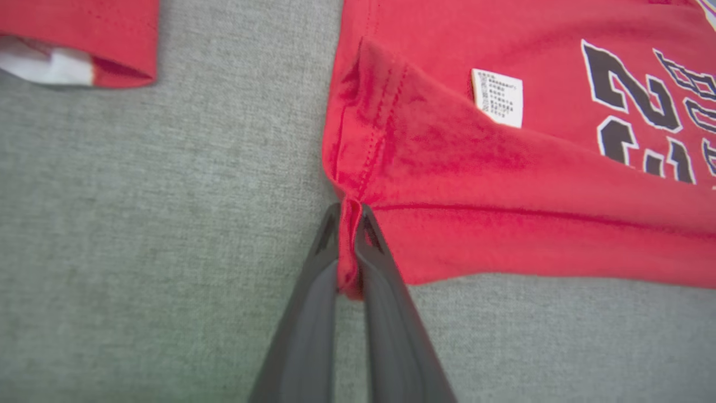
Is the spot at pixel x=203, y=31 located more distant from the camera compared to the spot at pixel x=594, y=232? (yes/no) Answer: No
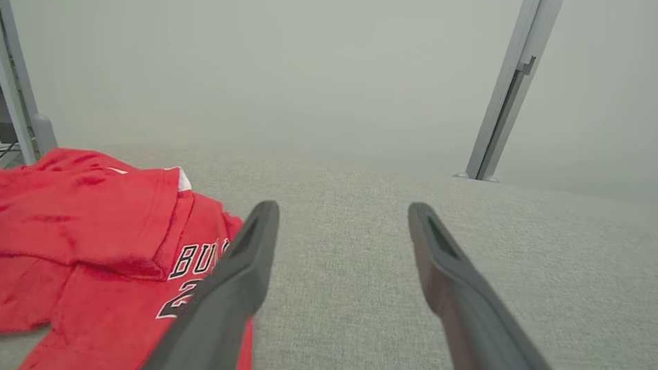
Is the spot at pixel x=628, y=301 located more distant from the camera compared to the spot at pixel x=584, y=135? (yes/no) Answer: No
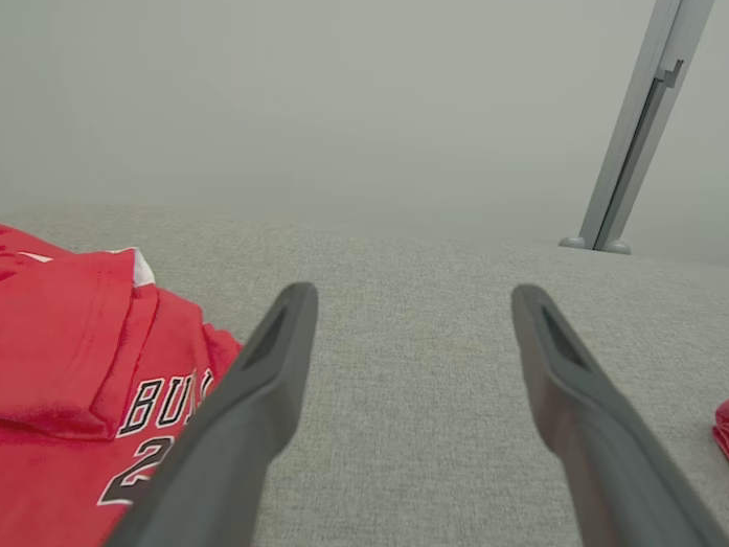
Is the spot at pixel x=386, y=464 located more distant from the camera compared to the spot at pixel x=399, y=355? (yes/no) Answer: No
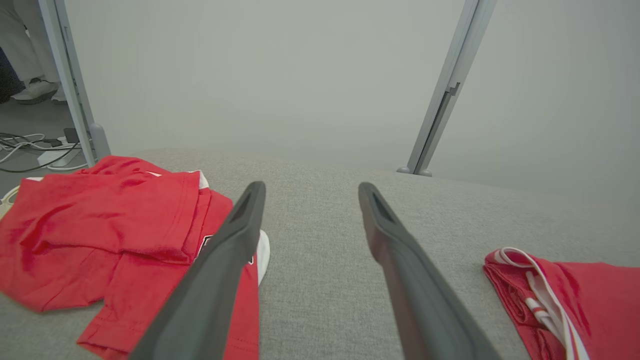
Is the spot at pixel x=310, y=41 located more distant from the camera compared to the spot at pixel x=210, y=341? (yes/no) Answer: Yes
